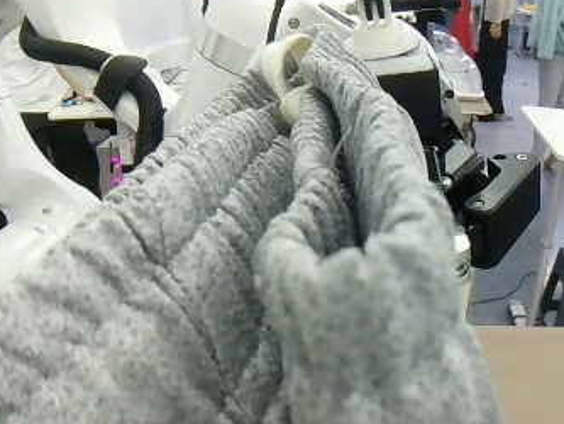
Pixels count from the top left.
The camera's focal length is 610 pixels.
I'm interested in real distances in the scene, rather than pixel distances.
How far off is pixel 80,116 from pixel 51,216?
roughly 1.61 meters
How far off is pixel 544,17 from pixel 549,323?
roughly 2.10 meters
How far off is pixel 100,156 from pixel 107,365?
roughly 2.74 meters
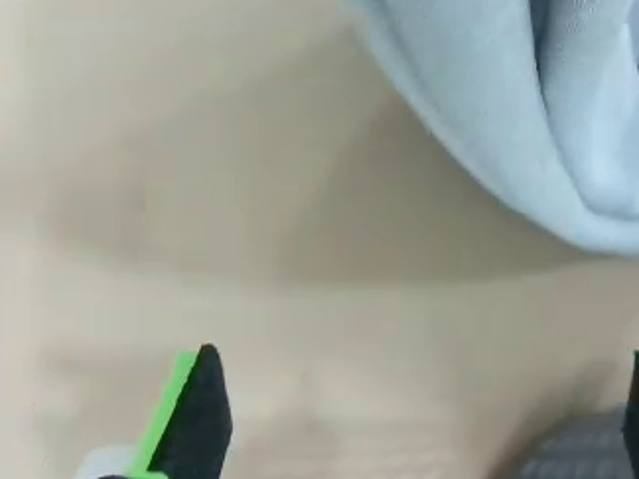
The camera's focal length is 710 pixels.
How far off is pixel 486,300 from pixel 425,296?
roughly 0.05 meters
How far off is pixel 225,28 from pixel 482,271?
roughly 0.24 meters
How far off is pixel 405,239 from pixel 326,349?
roughly 0.09 meters
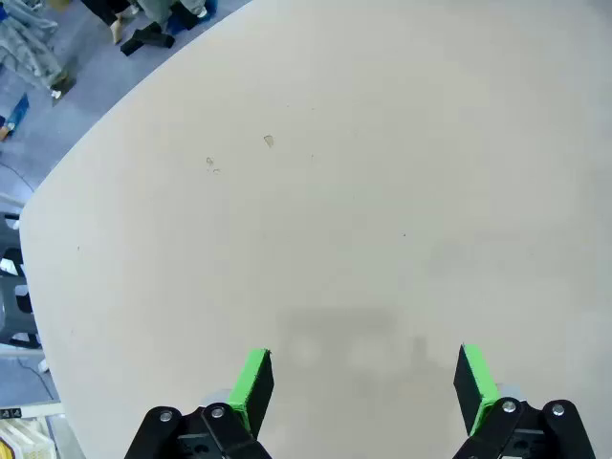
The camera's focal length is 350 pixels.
How far off is pixel 181,424 from pixel 424,101?
roughly 0.27 meters
How far off is pixel 27,164 from pixel 439,90?
roughly 2.63 meters
How far off is pixel 116,107 from pixel 510,201?
roughly 0.42 meters
